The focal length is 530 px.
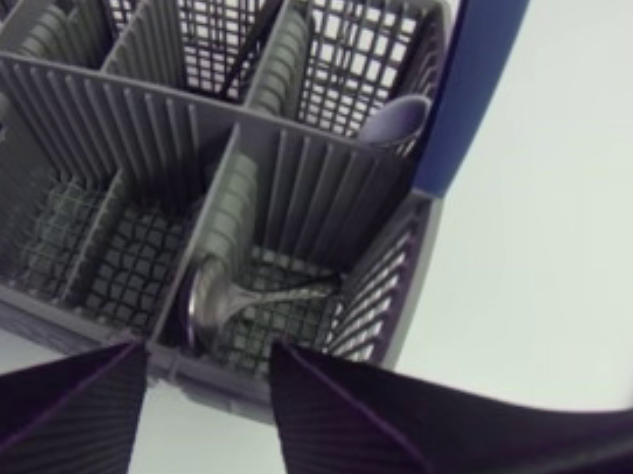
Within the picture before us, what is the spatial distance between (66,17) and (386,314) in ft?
0.574

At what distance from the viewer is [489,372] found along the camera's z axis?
0.834 ft

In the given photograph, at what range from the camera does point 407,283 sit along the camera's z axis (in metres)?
0.141

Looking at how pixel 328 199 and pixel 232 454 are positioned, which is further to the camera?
pixel 232 454

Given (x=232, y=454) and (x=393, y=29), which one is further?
(x=232, y=454)

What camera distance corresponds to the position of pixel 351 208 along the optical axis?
182 mm

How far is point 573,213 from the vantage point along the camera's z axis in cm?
29.4

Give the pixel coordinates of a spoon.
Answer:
(230, 300)

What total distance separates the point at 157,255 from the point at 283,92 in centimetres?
10.2

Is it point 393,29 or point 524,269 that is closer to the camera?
point 393,29

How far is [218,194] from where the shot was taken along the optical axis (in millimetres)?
153

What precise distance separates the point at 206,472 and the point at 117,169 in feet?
0.458

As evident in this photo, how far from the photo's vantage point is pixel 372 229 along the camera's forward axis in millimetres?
192

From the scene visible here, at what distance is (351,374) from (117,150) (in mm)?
147

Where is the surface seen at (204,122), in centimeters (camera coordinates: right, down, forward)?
(-3.4, -3.6, 15.9)

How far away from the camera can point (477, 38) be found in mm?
92

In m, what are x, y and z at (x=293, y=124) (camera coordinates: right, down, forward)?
(-0.006, -0.032, 0.150)

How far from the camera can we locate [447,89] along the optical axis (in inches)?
4.28
